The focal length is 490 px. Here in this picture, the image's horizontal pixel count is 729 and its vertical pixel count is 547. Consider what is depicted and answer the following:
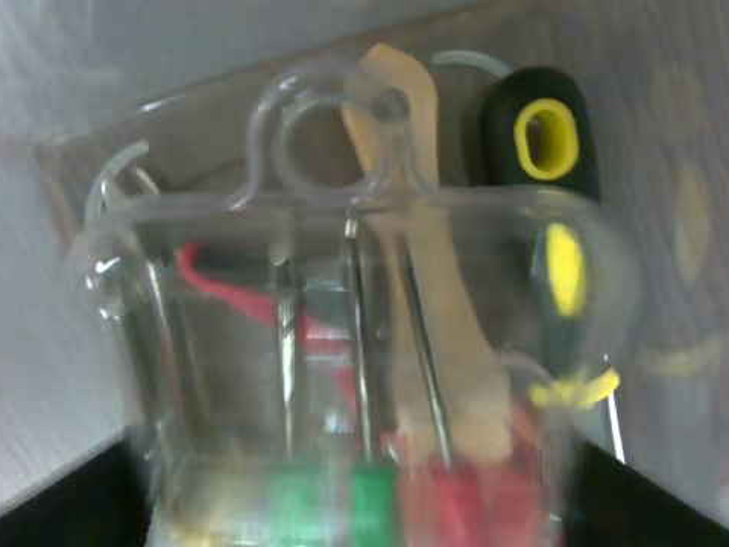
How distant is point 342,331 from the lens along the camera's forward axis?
13.9 centimetres

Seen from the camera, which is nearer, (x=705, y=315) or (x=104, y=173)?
(x=104, y=173)

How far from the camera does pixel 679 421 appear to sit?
0.595ft

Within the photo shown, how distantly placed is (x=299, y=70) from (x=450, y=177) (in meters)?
0.056

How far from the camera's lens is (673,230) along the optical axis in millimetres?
166

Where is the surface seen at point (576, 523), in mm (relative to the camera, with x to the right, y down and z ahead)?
(35, 42, 82)

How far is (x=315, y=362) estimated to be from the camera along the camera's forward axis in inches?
5.54

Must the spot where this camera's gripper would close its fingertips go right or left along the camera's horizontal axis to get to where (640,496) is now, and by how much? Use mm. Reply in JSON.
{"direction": "right", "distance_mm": 40}

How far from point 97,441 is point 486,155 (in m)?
0.161

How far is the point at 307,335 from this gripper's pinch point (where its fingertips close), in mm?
50

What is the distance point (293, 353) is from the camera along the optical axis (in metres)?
0.141

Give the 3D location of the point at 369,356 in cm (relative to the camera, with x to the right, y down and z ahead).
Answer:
(0.1, 2.3, 13.8)

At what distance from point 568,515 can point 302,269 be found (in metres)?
0.085

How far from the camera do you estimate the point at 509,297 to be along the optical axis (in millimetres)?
143

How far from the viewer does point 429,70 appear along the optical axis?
0.491 feet

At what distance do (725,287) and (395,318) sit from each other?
0.121m

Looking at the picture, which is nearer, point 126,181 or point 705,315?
point 126,181

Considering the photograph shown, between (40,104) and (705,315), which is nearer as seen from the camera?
(40,104)

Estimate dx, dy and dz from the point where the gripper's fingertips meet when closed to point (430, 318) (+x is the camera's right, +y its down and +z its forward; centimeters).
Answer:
(2.1, -2.2, 4.2)

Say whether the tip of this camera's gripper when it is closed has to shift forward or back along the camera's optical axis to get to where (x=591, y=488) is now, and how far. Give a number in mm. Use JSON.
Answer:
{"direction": "back", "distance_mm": 19}

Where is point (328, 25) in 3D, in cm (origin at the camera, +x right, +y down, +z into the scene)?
(-1.1, -7.4, 14.5)

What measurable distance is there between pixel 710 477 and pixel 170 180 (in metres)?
0.221

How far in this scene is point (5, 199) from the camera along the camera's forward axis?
0.150 metres

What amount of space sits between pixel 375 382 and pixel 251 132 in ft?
0.275

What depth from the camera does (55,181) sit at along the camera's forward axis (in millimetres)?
150
